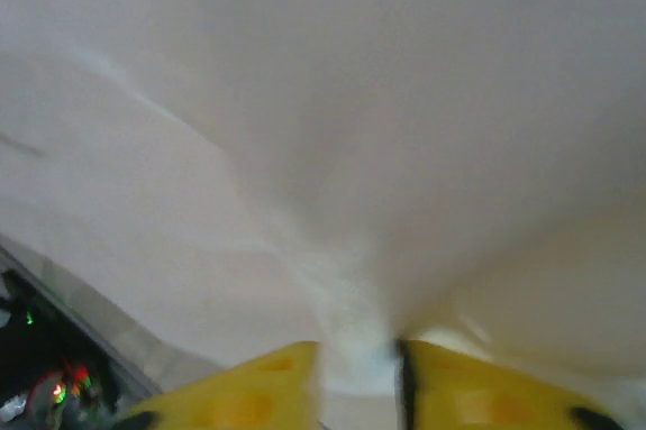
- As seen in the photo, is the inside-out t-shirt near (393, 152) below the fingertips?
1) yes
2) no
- 2
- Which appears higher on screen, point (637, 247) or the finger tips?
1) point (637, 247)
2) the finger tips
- 1
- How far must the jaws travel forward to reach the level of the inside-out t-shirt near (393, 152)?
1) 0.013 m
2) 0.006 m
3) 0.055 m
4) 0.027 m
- 4
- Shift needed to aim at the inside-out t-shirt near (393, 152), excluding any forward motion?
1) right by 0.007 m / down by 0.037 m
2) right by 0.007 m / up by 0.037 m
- 2
